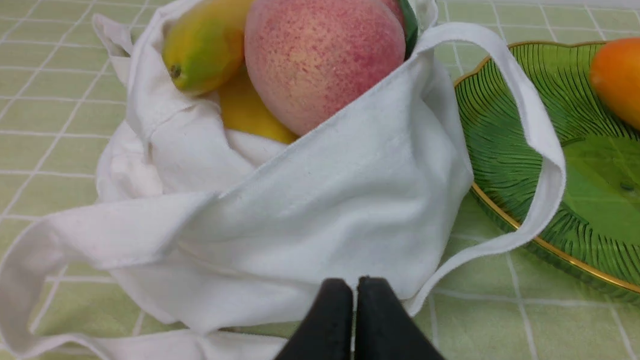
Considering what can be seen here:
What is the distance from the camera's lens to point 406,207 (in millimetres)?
219

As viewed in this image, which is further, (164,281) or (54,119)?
(54,119)

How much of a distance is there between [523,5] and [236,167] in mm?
427

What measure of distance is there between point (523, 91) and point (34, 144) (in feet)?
0.98

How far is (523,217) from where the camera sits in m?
0.32

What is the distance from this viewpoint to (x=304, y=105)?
22.1cm

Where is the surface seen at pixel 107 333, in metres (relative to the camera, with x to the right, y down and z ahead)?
(-0.098, 0.071, 0.258)

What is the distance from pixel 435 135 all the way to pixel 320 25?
0.234 feet

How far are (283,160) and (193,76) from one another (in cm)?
5.6

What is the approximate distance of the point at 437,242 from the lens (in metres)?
0.24

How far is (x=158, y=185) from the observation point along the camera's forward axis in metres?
0.26

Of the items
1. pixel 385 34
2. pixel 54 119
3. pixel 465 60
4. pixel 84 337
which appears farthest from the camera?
pixel 465 60

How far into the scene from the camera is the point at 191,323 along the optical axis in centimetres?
23.6

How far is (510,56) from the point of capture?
21.7 centimetres

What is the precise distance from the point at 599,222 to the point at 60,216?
0.927ft

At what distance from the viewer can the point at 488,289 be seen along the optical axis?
0.920 ft

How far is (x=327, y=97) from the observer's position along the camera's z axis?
216 mm

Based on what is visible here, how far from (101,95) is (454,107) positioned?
0.26 meters

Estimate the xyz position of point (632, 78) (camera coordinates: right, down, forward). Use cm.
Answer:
(20.7, -6.8, 35.5)

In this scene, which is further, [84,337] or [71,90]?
[71,90]

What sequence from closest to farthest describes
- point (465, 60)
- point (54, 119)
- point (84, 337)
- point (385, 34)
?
point (385, 34) → point (84, 337) → point (54, 119) → point (465, 60)

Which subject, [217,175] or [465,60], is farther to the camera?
[465,60]

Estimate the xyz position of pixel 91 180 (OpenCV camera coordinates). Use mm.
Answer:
(-137, 0, 335)
